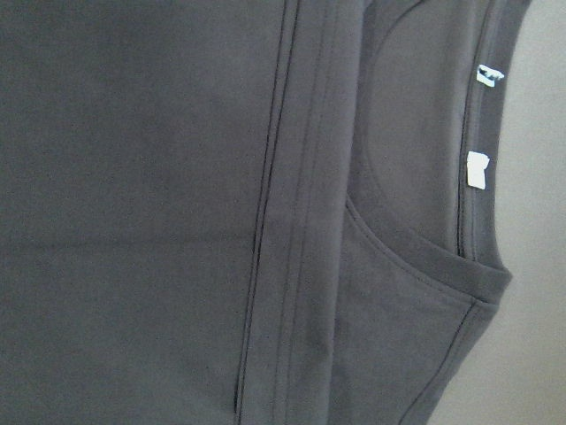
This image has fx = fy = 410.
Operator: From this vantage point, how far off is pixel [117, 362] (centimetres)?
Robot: 19
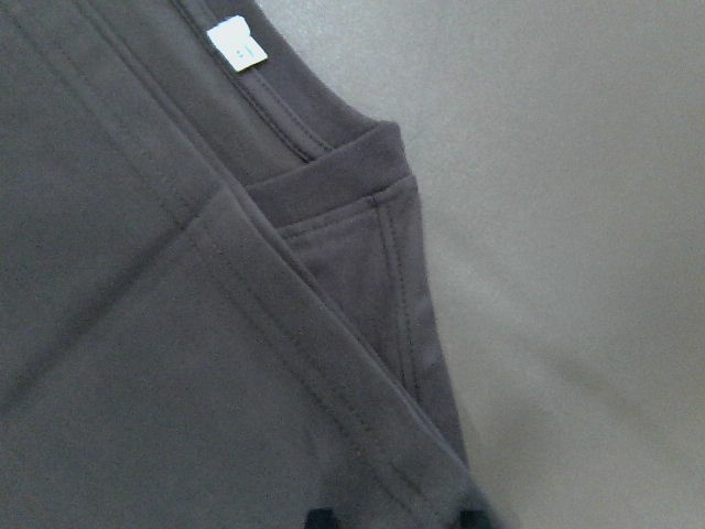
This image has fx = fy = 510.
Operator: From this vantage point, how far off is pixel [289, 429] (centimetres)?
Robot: 16
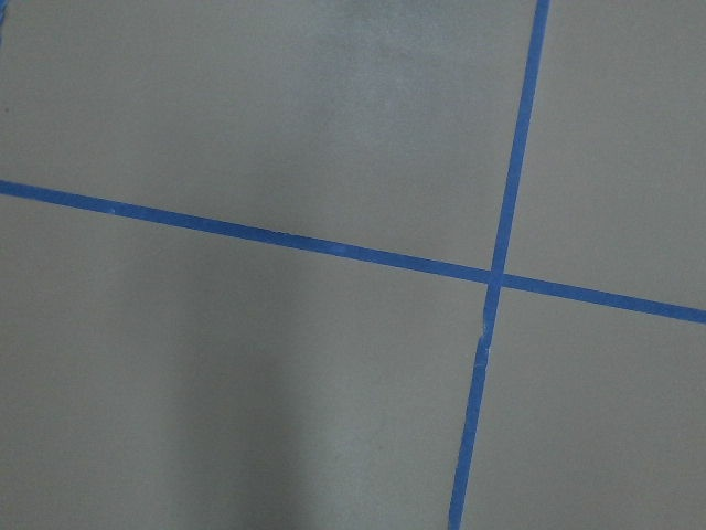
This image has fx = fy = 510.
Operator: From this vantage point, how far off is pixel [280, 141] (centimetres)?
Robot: 38
